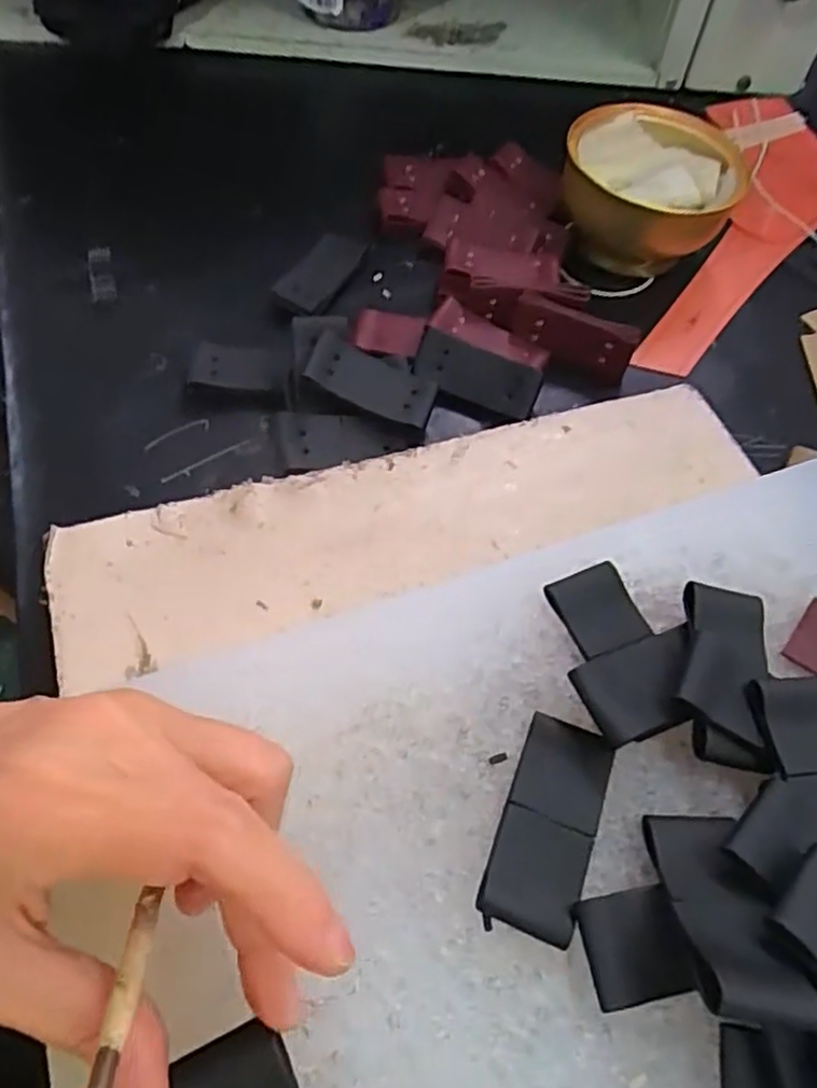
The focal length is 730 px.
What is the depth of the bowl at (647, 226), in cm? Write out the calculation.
Edges: (561, 190), (747, 190)
Real size ≈ 10.8 cm
Size in pixels = 747 - 561 = 186 px
Depth = focal length * real size / size in pixels = 730 * 10.8 / 186 = 42.4 cm
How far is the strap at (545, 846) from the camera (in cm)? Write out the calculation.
Edges: (575, 726), (521, 932)
Real size ≈ 6.3 cm
Size in pixels = sqrt((575 - 521)^2 + (932 - 726)^2) = 213 px
Depth = focal length * real size / size in pixels = 730 * 6.3 / 213 = 21.6 cm
